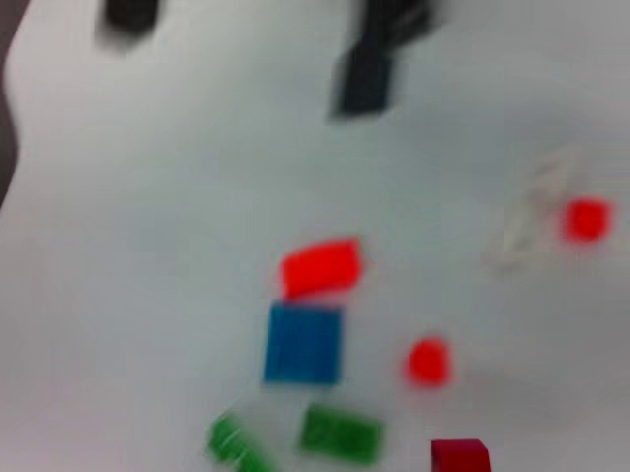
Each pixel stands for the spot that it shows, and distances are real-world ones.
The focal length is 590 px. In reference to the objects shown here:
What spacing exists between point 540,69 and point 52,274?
27.1 centimetres

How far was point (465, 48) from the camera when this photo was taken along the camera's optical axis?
1.084 ft

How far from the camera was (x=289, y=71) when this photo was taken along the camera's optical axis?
1.029ft

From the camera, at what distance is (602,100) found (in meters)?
0.328

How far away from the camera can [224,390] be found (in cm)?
25.5

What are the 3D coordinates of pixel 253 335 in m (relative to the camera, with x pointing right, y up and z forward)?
(-0.030, -0.042, 0.264)

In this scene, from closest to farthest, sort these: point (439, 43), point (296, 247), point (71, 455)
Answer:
point (71, 455) → point (296, 247) → point (439, 43)

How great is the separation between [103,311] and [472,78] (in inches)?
8.74

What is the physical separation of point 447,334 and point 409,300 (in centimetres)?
2.3

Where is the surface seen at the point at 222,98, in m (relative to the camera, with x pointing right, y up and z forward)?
(-0.050, 0.072, 0.304)

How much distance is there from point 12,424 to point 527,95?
0.292m

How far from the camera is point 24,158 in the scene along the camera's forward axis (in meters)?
0.282

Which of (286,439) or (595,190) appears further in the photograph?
(595,190)

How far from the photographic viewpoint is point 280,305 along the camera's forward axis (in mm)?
267

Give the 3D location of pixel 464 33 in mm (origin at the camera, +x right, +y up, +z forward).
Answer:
(79, 115, 334)

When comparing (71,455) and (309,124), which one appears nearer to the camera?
(71,455)

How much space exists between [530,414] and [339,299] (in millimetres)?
98

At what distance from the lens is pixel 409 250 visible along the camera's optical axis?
11.27 inches

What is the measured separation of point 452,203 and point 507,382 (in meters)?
0.089

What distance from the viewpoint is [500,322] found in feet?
0.915

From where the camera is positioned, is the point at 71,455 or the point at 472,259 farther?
the point at 472,259

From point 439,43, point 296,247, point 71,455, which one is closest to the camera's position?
point 71,455

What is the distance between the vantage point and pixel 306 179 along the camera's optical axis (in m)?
0.293
